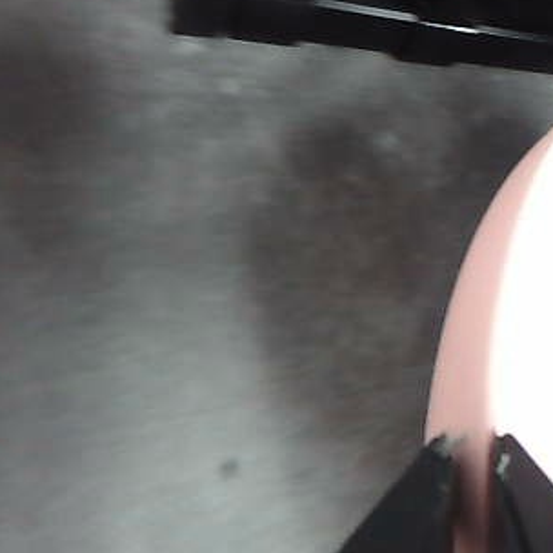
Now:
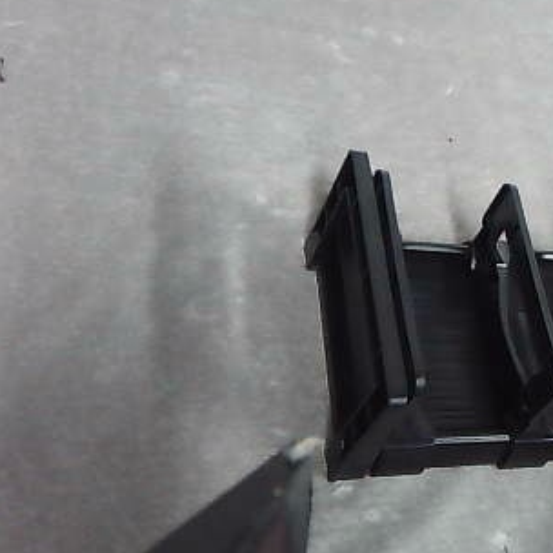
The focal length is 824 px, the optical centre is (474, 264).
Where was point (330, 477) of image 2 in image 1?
[174, 29]
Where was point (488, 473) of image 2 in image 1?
[383, 63]
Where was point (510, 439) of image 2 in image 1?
[416, 20]
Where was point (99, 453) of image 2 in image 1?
out of view
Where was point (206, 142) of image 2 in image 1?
out of view
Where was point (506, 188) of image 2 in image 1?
out of view
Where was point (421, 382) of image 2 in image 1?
out of view
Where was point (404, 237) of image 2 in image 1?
out of view
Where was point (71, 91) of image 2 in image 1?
out of view
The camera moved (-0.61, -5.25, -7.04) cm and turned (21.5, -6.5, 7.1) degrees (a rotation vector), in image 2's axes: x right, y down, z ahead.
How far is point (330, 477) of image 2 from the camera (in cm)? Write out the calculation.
Same point in image 1: (174, 29)
Lens distortion: small
Without the rotation = (174, 29) rotated by (-21.5, 6.5, -7.1) degrees = (277, 377)
Shift in y = 377 - 477 = -100 px
Pixels from centre = 377 - 264 = 113 px
Depth = (focal length * move down - pixels from centre * move ahead) / shift = (824 * (-5.25) - 113 * (-7.04)) / (-100) = (-4326 - (-795.52)) / (-100) = -3530.48 / (-100) = 35.3 cm
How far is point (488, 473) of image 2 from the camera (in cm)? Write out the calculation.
Same point in image 1: (383, 63)
Lens distortion: small
Without the rotation = (383, 63) rotated by (-21.5, 6.5, -7.1) degrees = (474, 383)
Shift in y = 383 - 473 = -90 px
Pixels from centre = 383 - 264 = 119 px
Depth = (focal length * move down - pixels from centre * move ahead) / shift = (824 * (-5.25) - 119 * (-7.04)) / (-90) = (-4326 - (-837.76)) / (-90) = -3488.24 / (-90) = 38.8 cm
